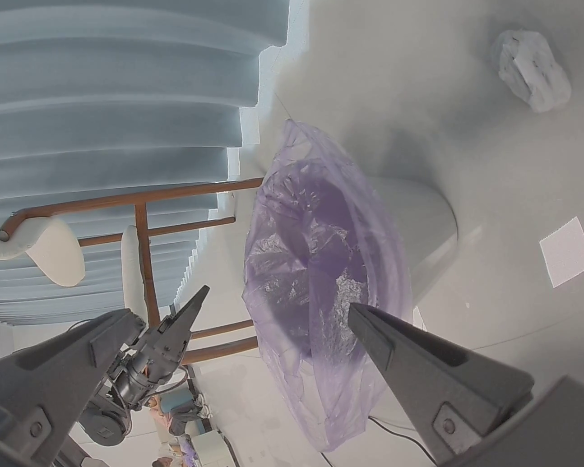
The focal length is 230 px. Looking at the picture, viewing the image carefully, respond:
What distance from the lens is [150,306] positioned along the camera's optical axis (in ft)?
1.637

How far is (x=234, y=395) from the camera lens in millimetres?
1560

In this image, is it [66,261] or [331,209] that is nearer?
[331,209]

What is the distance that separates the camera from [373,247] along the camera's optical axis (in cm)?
17.3

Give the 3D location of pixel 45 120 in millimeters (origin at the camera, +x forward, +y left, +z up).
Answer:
(364, 666, 294)

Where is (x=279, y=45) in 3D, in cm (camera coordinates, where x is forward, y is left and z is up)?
(47.3, 1.3, 46.3)

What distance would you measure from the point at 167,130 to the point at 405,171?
2.096 ft

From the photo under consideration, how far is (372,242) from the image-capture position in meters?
0.174

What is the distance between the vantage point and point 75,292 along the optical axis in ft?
5.134

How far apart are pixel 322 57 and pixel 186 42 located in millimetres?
347

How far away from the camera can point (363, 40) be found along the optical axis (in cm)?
35.6

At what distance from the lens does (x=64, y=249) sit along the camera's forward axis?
518 mm

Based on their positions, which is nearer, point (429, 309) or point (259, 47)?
point (429, 309)

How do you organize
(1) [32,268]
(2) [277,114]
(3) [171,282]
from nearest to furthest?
(2) [277,114] → (1) [32,268] → (3) [171,282]

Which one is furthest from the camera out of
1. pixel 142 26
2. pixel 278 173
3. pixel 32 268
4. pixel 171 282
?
pixel 171 282

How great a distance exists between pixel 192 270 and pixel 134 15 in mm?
1861

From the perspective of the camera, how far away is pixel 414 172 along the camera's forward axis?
0.365m

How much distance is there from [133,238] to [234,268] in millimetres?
622

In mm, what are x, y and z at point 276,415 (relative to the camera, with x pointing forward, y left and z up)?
(991, 37, -870)

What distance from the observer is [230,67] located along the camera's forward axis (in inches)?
20.67

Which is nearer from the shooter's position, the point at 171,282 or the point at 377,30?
the point at 377,30

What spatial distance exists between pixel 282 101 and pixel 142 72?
1.242ft

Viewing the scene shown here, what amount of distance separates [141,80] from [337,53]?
46.3 cm
